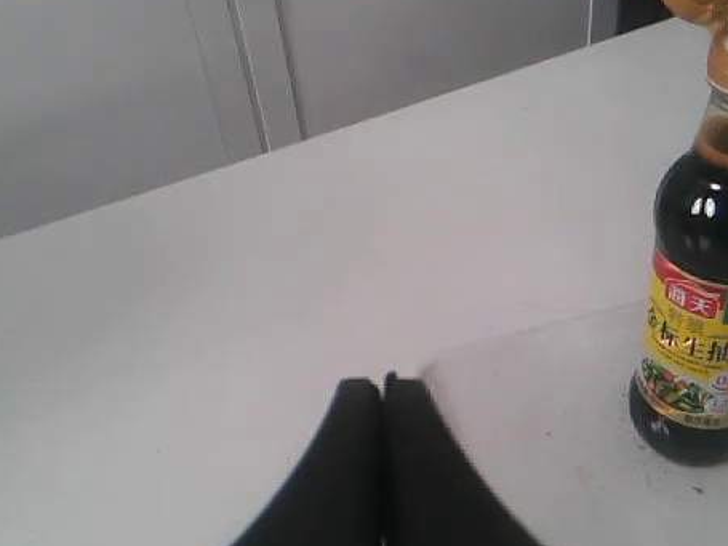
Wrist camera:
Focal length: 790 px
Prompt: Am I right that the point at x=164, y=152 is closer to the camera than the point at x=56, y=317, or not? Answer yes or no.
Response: No

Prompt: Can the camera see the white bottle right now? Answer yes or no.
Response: No

